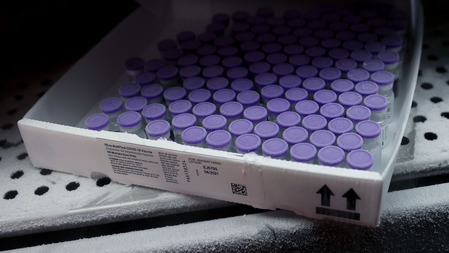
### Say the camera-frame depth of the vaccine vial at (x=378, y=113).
38.8 centimeters

